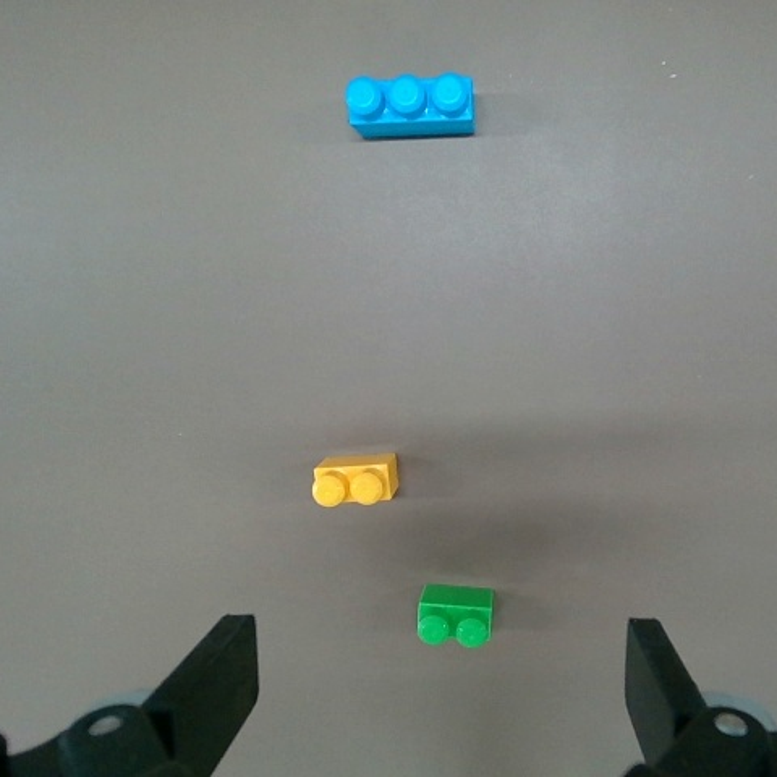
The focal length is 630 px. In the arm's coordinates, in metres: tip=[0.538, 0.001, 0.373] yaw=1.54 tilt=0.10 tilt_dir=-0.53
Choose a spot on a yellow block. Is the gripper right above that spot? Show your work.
Yellow block: at (343, 478)
Going straight down, the gripper lands at: (494, 388)
Error right in the image: about -0.123 m
Error up in the image: about -0.066 m
Image right, in the arm's axes = (cos(yaw), sin(yaw)) = (cos(1.54), sin(1.54)) = (0.031, 1.000)
Image up, in the arm's axes = (-sin(yaw), cos(yaw)) = (-1.000, 0.031)
Move = error right * image right + error up * image up = -0.123 * (0.031, 1.000) + (-0.066) * (-1.000, 0.031) = (0.062, -0.125) m
Goal = tip + move = (0.538, 0.001) + (0.062, -0.125) = (0.600, -0.124) m
Distance to move = sqrt(0.062^2 + (-0.125)^2) = 0.140 m
Lined up (within 0.02 m)? 0.140 >= 0.02, so no
